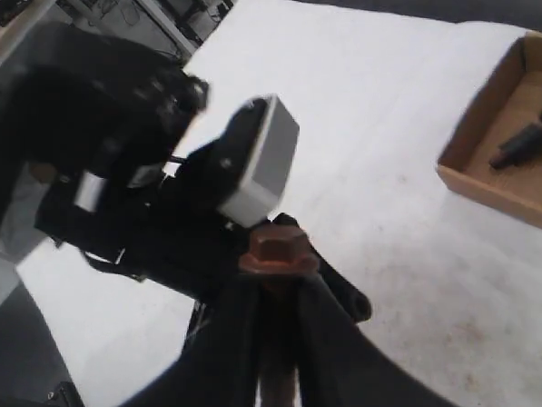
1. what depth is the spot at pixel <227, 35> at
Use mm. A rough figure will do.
roughly 736 mm
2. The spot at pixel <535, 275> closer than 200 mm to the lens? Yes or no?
no
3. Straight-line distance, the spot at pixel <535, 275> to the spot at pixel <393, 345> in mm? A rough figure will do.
roughly 123 mm
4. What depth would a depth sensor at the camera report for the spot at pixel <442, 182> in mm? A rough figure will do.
roughly 416 mm
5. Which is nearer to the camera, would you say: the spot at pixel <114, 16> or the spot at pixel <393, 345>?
the spot at pixel <393, 345>
